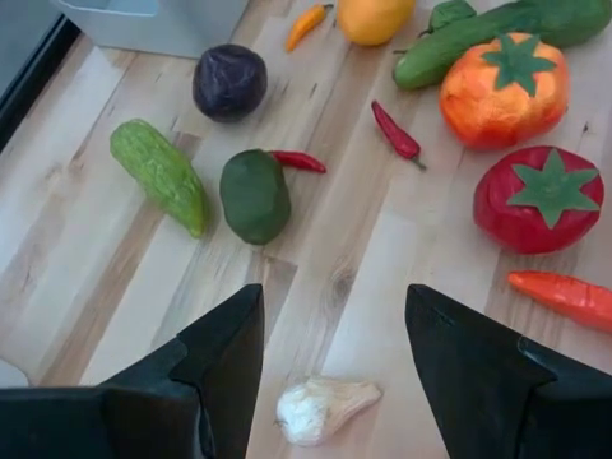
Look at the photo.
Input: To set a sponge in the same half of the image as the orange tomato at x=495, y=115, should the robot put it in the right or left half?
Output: right
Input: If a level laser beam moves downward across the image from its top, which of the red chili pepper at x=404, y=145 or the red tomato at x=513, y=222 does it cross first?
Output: the red chili pepper
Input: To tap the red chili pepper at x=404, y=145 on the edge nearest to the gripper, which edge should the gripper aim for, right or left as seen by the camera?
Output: left
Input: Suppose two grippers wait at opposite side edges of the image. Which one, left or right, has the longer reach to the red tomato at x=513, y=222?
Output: left
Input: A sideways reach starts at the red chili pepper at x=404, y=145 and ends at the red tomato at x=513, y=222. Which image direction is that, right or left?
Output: right
